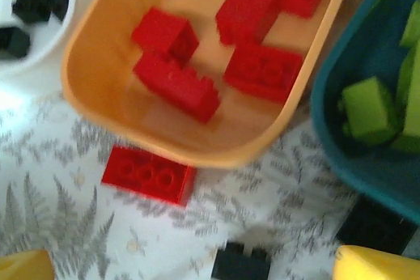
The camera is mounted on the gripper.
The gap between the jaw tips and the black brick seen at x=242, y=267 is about 0.099 metres.
